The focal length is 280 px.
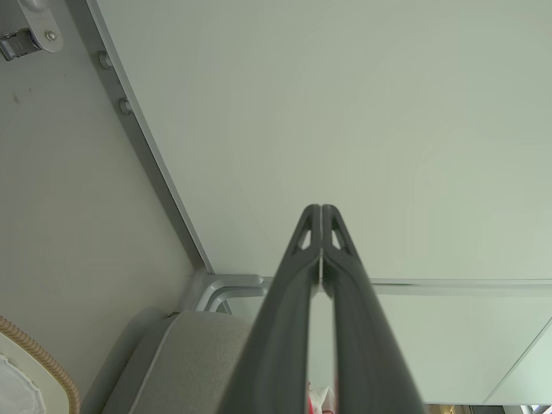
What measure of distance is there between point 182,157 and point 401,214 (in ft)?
1.83

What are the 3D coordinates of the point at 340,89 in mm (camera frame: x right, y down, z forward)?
(124, -228, 523)

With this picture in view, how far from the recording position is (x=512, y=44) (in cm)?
39.9

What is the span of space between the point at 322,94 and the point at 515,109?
369 mm

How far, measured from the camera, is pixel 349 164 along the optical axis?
622 millimetres

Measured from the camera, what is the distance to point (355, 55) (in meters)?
0.48

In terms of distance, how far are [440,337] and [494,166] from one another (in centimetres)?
75.3

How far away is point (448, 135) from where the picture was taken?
52.6cm

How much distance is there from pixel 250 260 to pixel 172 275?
236mm

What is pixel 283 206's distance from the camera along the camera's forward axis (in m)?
0.74

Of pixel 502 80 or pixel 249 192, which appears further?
pixel 249 192

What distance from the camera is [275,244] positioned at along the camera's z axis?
0.84 metres

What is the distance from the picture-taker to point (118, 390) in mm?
612

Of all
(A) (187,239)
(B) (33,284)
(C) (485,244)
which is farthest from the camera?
(A) (187,239)

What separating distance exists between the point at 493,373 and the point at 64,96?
1745mm

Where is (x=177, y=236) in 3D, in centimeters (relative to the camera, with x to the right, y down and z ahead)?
(-30.4, 9.0, 92.2)

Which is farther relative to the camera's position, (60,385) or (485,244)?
(485,244)

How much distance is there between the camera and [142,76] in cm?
58.8

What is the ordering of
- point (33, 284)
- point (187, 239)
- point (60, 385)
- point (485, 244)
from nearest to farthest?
1. point (60, 385)
2. point (33, 284)
3. point (485, 244)
4. point (187, 239)

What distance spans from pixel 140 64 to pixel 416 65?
53.3cm

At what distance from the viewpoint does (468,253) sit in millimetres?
717

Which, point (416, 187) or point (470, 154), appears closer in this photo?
point (470, 154)

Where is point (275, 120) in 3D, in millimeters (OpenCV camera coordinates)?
(1, -184, 591)
